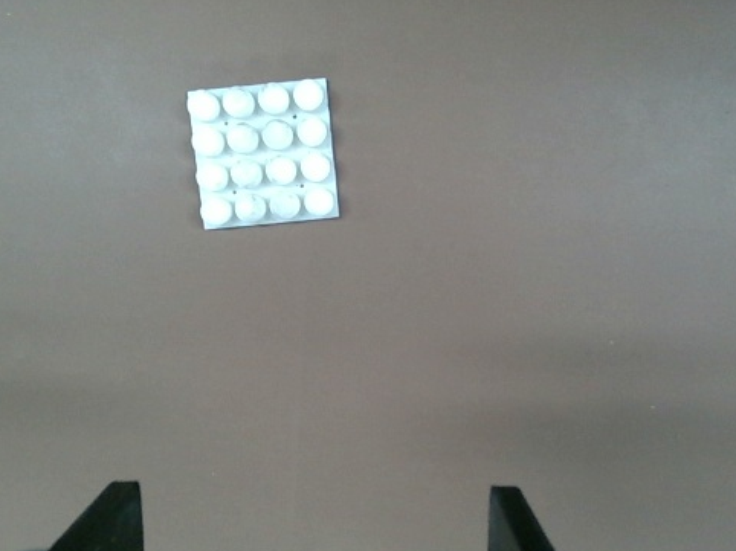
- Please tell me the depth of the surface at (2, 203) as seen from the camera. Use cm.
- The estimated depth of the surface at (2, 203) from the camera is 55.5 cm.
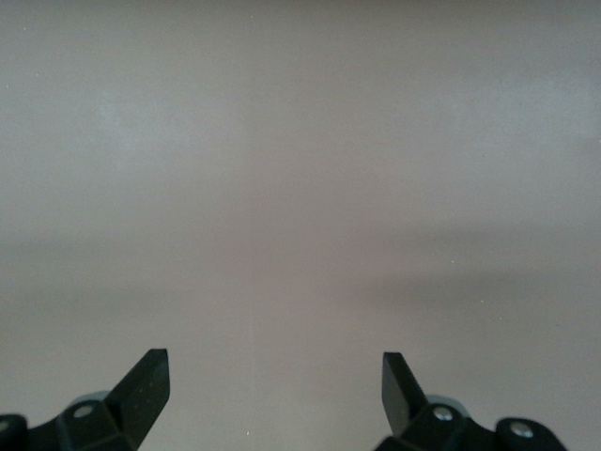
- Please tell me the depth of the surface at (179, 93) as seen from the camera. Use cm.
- The estimated depth of the surface at (179, 93) from the camera is 49.9 cm.
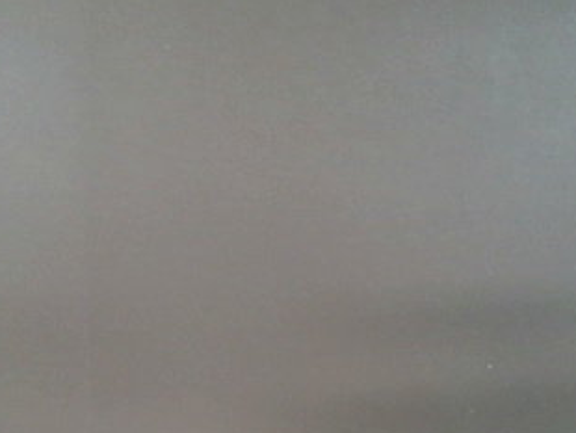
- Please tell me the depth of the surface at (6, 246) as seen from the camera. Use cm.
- The estimated depth of the surface at (6, 246) from the camera is 50.0 cm.
